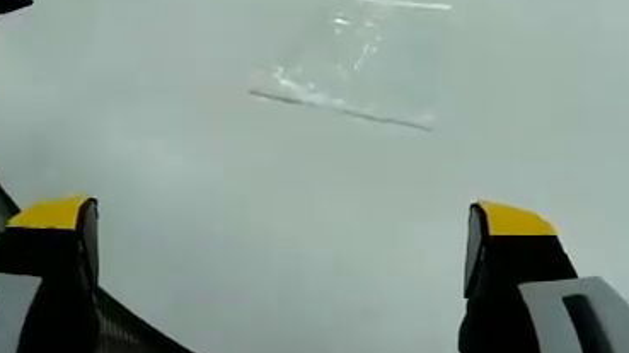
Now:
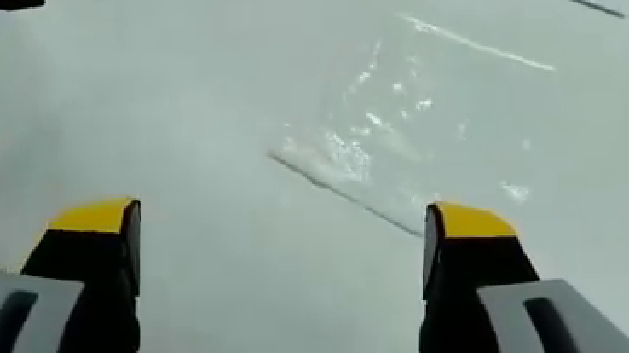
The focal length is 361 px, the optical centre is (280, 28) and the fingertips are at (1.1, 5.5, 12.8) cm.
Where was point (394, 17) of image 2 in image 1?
[324, 4]
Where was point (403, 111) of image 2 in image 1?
[344, 76]
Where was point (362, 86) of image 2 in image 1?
[303, 62]
